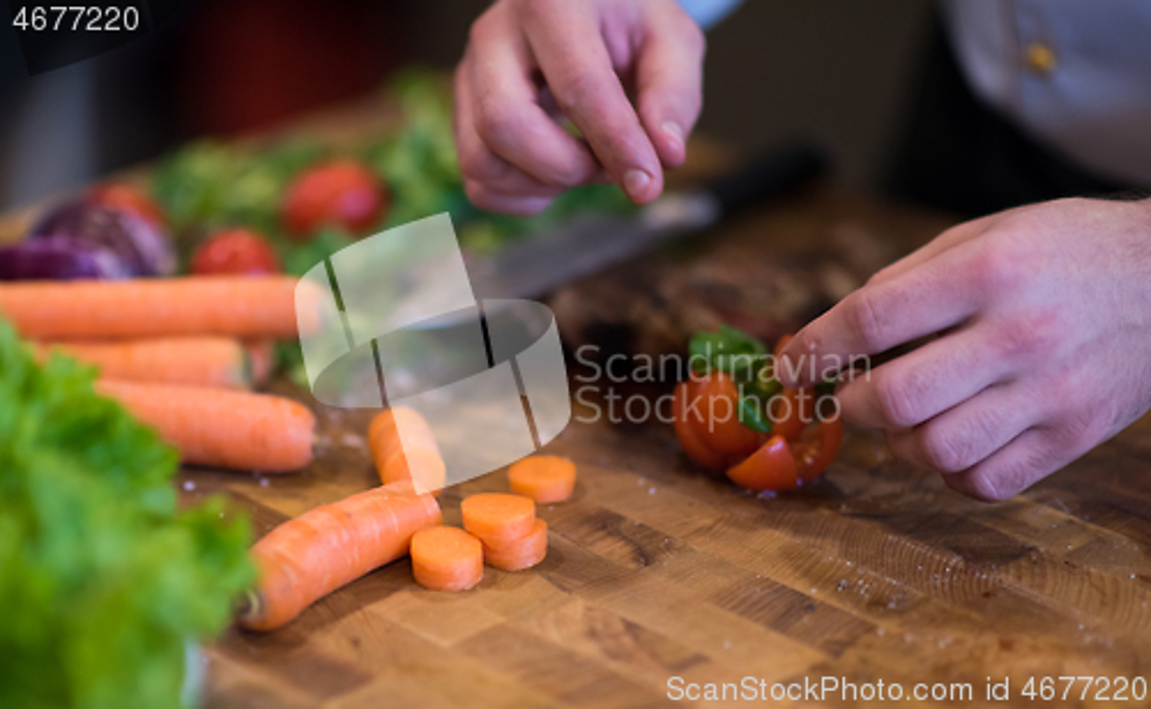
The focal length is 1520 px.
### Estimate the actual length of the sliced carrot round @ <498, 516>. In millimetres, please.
around 28 mm

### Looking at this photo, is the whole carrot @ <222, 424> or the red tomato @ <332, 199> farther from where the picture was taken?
the red tomato

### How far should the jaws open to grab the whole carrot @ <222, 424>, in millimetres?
around 30 mm

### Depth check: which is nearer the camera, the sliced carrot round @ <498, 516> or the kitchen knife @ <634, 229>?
the sliced carrot round

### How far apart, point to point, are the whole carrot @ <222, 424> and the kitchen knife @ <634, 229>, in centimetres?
around 29.3 cm

